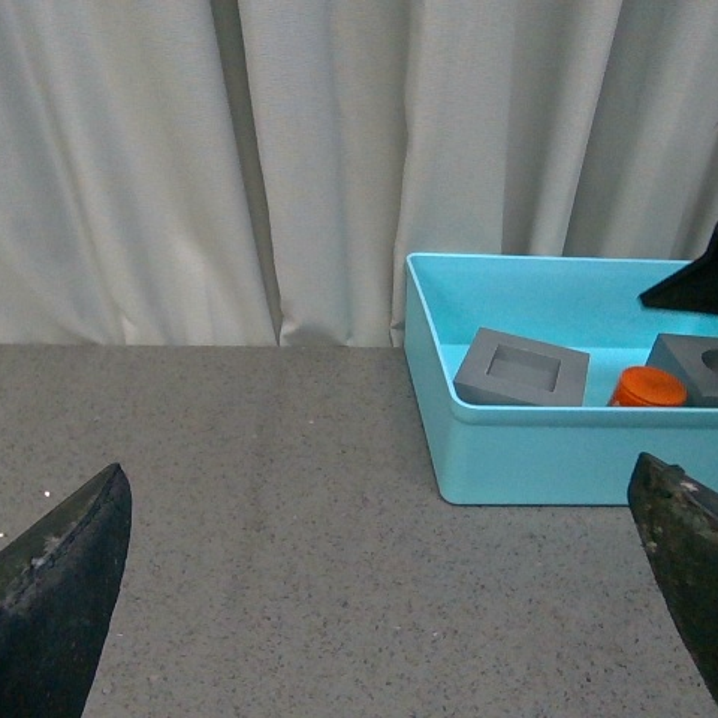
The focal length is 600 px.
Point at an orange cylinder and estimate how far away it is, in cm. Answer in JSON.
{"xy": [643, 385], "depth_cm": 44.9}
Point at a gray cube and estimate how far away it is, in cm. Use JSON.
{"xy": [507, 367], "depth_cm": 47.1}
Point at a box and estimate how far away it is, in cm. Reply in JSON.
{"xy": [498, 455], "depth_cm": 40.9}
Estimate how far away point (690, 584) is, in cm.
8.5
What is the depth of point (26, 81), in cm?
48.7
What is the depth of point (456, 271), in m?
0.59
